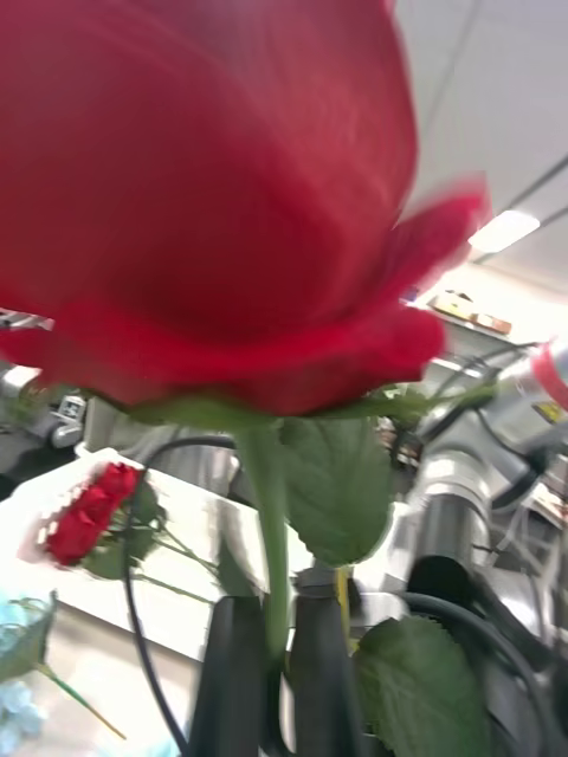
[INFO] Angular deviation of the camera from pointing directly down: 81°
